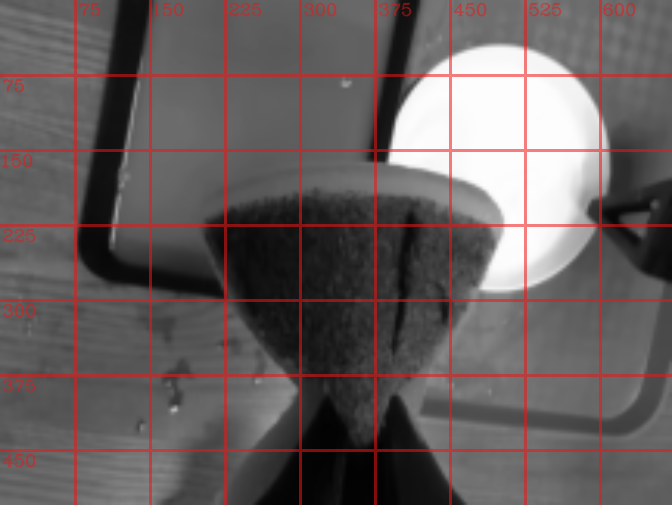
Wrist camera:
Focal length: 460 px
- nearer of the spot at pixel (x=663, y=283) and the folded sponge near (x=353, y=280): The folded sponge near (x=353, y=280)
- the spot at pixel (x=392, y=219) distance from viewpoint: 0.077 m
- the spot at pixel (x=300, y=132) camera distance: 0.336 m
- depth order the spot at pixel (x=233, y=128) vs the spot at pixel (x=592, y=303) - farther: The spot at pixel (x=592, y=303)
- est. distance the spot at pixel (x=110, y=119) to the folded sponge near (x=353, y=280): 0.281 m
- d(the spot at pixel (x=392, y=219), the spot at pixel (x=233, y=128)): 0.279 m
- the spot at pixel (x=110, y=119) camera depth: 0.300 m
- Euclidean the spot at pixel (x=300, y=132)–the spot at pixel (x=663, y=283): 0.346 m
